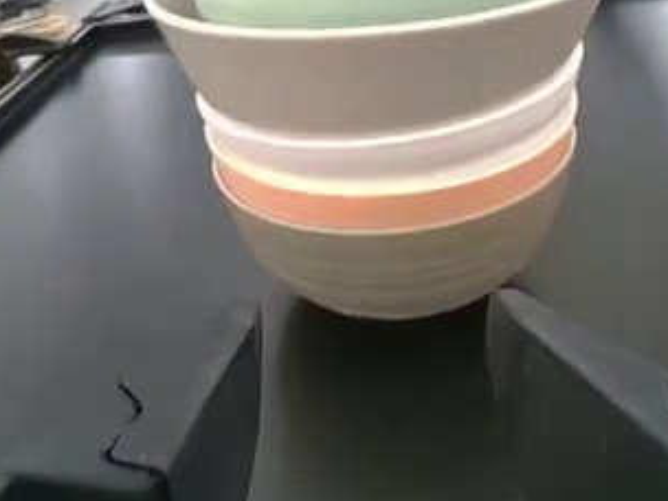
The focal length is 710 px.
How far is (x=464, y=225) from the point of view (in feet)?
0.806

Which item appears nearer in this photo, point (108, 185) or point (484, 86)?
point (484, 86)

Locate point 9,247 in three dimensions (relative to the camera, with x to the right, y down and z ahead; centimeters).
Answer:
(-19.5, -0.2, 42.1)

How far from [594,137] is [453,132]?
0.241m

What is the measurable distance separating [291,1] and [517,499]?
0.178 meters

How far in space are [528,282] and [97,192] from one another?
28.4 cm

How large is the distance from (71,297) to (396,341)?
175 millimetres

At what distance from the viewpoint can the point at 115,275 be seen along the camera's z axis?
0.382 metres

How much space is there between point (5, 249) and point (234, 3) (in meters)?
0.268

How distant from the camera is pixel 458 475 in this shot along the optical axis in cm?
25.3

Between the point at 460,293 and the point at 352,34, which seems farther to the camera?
the point at 460,293

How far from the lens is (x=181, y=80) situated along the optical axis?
608 mm

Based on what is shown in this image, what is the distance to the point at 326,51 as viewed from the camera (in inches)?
7.97

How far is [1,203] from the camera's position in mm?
468

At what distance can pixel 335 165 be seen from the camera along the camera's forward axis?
23.7 centimetres

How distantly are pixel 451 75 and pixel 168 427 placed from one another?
0.168 metres

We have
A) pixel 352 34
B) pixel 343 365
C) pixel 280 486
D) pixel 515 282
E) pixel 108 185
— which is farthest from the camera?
pixel 108 185

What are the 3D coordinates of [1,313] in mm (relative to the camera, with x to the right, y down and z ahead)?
(-174, 33, 368)

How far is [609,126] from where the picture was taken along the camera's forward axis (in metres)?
0.440

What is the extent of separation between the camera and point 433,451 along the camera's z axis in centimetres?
26.3

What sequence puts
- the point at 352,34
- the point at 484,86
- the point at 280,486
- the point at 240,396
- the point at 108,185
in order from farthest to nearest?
the point at 108,185, the point at 280,486, the point at 484,86, the point at 352,34, the point at 240,396

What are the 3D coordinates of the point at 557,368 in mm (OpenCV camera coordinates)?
(26, 13, 83)
